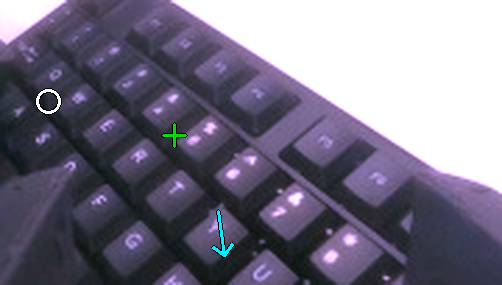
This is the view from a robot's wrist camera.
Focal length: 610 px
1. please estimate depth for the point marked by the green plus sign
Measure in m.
Somewhere near 0.191 m.
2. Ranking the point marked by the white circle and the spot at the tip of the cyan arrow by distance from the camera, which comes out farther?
Farther: the point marked by the white circle
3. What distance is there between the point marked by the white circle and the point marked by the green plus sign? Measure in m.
I get 0.053 m.
